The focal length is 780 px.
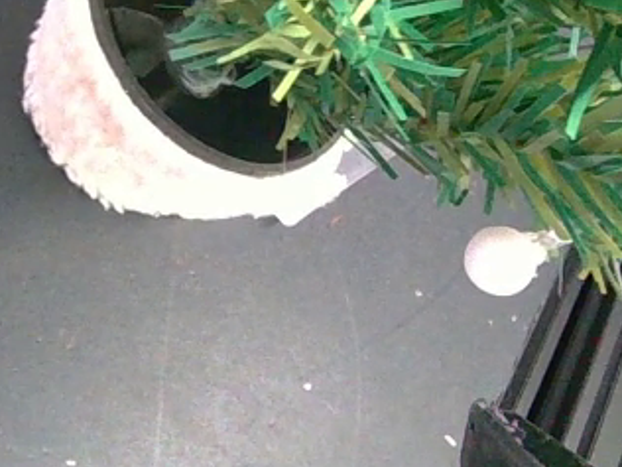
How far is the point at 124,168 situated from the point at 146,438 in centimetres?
9.0

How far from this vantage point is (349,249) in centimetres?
33.2

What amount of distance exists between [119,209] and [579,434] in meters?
0.263

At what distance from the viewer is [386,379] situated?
32.8cm

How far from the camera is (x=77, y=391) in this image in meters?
0.241

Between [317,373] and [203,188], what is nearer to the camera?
[203,188]

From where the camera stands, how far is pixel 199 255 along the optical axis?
0.927 feet

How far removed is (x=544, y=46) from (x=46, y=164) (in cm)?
17.9

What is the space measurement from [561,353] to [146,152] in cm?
27.3

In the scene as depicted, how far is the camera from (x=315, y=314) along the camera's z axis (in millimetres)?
312

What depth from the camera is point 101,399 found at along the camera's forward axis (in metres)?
0.246

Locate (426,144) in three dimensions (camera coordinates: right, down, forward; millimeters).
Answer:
(21, -17, 147)

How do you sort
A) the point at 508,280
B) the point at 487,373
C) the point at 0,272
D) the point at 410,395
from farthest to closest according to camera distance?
1. the point at 487,373
2. the point at 410,395
3. the point at 0,272
4. the point at 508,280

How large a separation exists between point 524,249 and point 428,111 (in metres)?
0.051

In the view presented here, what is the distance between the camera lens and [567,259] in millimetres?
435

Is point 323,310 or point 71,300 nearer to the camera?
point 71,300

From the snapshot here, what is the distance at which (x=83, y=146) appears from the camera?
23.3 cm

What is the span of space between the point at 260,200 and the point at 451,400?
0.157 m

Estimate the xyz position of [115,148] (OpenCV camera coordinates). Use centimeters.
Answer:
(-5.8, -2.5, 22.2)

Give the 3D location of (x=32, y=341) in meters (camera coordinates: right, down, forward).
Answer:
(-0.087, 0.034, 0.236)

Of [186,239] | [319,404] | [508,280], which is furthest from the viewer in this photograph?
[319,404]

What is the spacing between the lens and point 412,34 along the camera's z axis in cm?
11.5

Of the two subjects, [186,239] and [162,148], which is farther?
[186,239]
